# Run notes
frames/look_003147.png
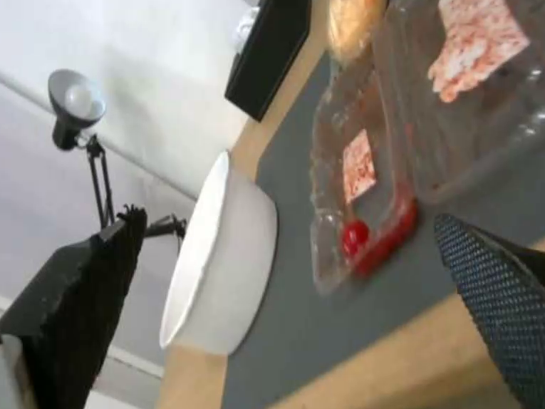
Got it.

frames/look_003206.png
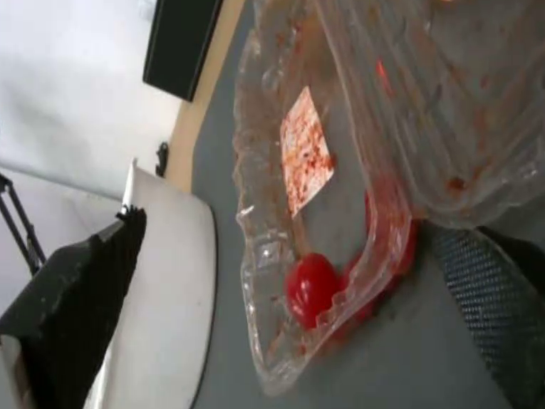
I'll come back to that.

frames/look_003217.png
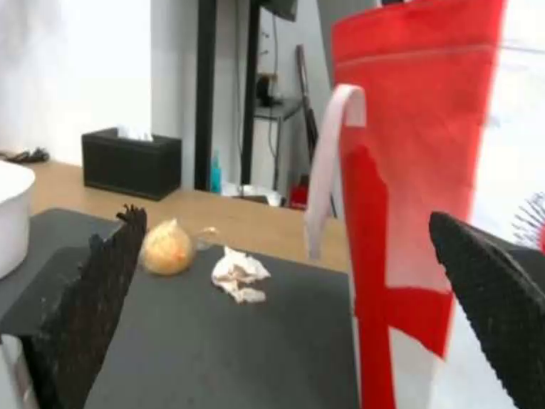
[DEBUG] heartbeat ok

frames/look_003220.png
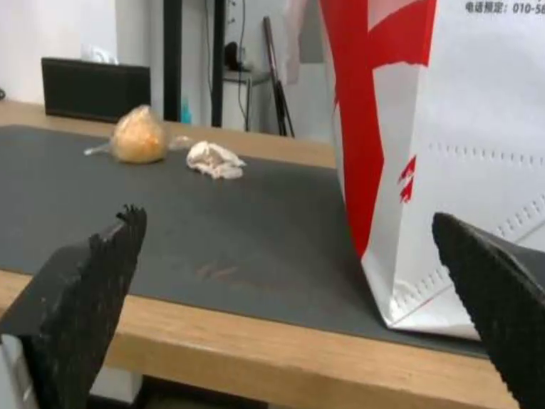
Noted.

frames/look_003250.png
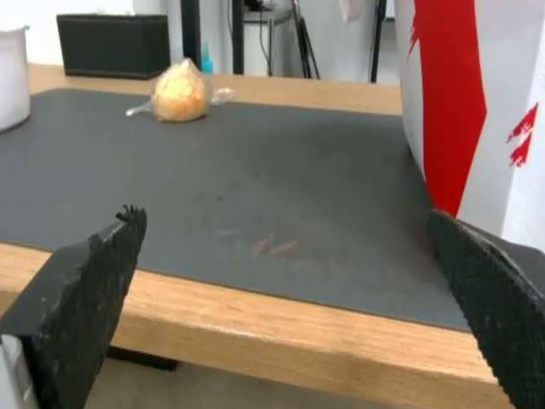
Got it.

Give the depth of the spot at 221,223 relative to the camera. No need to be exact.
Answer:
Approx. 278 millimeters
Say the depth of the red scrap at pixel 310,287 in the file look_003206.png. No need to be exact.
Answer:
Approx. 148 millimeters
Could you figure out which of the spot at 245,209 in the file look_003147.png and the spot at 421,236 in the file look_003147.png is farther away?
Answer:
The spot at 245,209 in the file look_003147.png
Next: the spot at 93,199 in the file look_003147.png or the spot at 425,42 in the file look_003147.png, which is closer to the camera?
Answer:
The spot at 425,42 in the file look_003147.png
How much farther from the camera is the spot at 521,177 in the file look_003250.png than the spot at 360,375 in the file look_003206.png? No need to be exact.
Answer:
29 millimeters
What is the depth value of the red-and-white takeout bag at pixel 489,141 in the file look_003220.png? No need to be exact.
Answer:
Approx. 214 millimeters
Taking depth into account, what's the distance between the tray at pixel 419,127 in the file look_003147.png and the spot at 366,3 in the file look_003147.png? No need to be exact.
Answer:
Approx. 167 millimeters
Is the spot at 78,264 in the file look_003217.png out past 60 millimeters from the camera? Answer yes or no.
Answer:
Yes
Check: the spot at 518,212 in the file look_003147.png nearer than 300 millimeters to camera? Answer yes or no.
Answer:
Yes
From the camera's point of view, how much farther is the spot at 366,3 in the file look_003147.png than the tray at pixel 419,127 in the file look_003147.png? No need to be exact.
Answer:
Approx. 114 millimeters
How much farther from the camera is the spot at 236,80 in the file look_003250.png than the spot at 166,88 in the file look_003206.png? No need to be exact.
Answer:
111 millimeters
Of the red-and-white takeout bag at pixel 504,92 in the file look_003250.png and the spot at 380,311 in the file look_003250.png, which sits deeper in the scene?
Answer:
The spot at 380,311 in the file look_003250.png
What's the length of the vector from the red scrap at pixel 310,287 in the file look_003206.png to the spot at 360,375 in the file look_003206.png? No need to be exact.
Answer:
Approx. 37 millimeters
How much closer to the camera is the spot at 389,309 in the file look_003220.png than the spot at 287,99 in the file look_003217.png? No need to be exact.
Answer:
2273 millimeters
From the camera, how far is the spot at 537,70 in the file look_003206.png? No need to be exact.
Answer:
Approx. 106 millimeters
